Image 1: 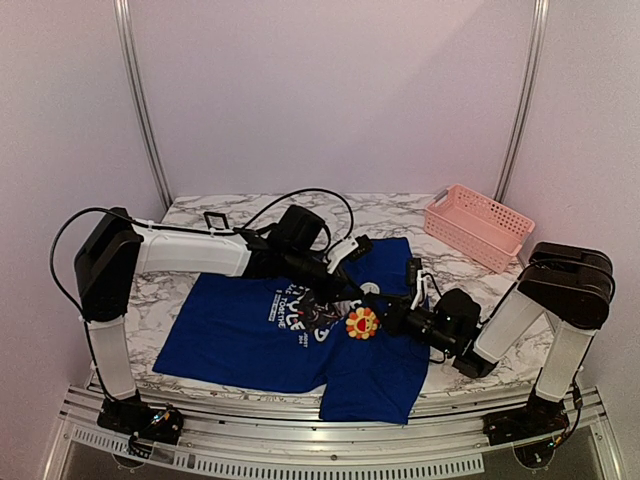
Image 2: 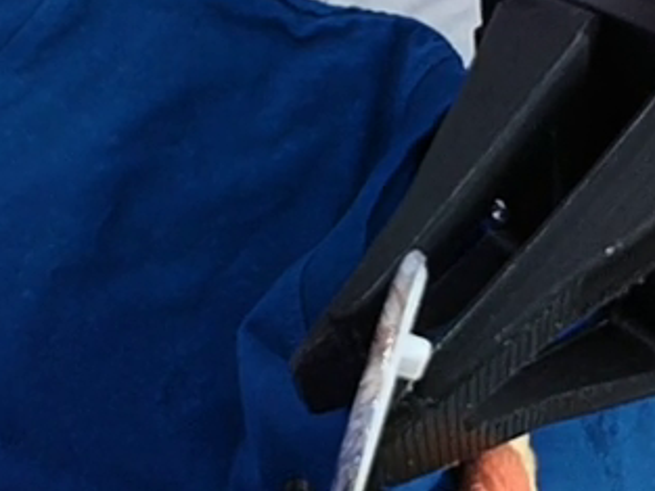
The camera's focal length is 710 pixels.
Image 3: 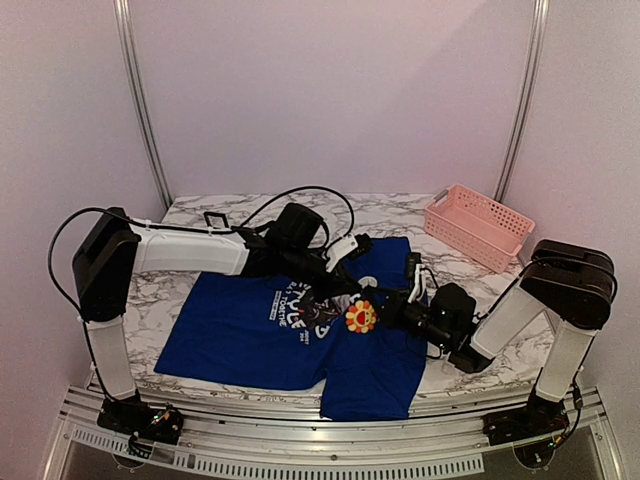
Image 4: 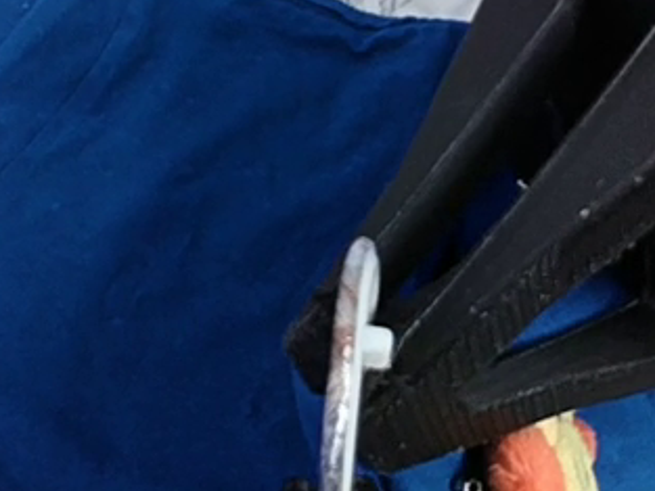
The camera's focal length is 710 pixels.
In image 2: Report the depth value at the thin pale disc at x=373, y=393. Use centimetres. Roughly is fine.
Roughly 9 centimetres.

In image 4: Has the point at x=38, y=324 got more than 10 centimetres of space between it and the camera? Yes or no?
Yes.

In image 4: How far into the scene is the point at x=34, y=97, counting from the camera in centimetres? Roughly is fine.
Roughly 22 centimetres.

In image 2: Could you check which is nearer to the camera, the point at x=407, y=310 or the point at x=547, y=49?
The point at x=407, y=310.

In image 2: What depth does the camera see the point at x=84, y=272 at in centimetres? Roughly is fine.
Roughly 19 centimetres.

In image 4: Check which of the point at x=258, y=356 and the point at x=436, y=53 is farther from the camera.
The point at x=436, y=53.

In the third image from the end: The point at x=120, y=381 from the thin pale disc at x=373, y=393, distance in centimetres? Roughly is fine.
Roughly 12 centimetres.

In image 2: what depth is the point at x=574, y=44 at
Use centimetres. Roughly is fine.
Roughly 11 centimetres.

